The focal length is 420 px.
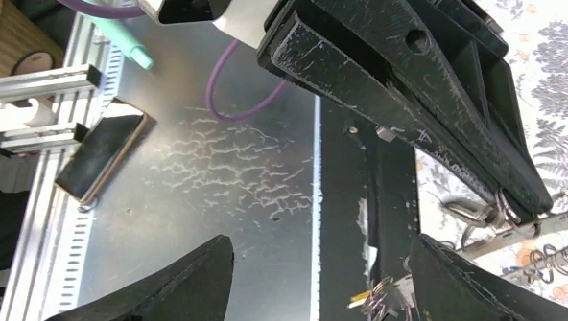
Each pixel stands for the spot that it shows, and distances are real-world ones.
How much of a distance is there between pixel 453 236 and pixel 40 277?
57.9 cm

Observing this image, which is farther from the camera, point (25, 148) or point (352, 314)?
point (25, 148)

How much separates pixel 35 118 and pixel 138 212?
27.7 centimetres

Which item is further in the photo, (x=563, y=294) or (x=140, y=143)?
(x=140, y=143)

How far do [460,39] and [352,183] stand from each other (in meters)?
0.357

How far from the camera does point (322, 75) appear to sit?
170 millimetres

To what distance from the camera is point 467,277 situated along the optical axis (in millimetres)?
92

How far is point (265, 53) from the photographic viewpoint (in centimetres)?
17.8

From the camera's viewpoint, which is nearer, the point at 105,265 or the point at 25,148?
the point at 105,265

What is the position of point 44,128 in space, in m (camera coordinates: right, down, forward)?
(-0.380, -0.049, 0.702)

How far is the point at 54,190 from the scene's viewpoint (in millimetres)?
680

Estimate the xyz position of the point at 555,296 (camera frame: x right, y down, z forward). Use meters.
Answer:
(0.290, 0.145, 0.407)

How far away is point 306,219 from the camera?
0.528m

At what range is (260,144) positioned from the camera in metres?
0.592

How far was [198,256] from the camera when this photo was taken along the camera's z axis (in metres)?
0.116

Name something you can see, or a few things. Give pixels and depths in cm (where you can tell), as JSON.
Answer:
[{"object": "keyring", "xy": [565, 223]}, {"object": "phone", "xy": [99, 155], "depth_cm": 65.9}]

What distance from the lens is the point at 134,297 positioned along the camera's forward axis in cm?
8.8

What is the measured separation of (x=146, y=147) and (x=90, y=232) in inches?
5.82
